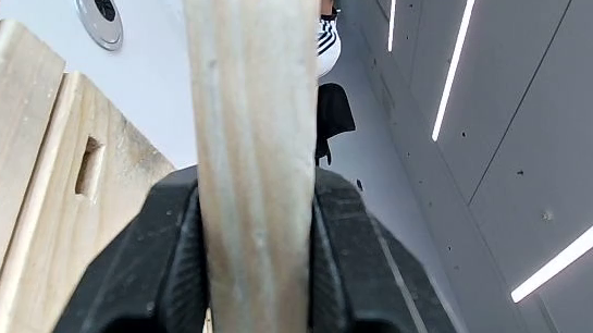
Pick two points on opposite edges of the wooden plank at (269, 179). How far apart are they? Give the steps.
True span: about 2.3 cm
Edges: (199, 181), (312, 179)
Apparent span = sqrt((312 - 199)^2 + (181 - 179)^2) = 113 px
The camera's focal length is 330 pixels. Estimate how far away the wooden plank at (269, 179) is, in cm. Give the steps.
Distance = focal length * true span / apparent span = 330 * 2.3 / 113 = 6.7 cm
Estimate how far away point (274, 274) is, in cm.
6.8
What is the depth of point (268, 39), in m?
0.06
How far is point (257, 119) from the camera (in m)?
0.06
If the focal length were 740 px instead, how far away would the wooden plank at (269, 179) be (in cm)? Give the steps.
Distance = focal length * true span / apparent span = 740 * 2.3 / 113 = 15.1 cm
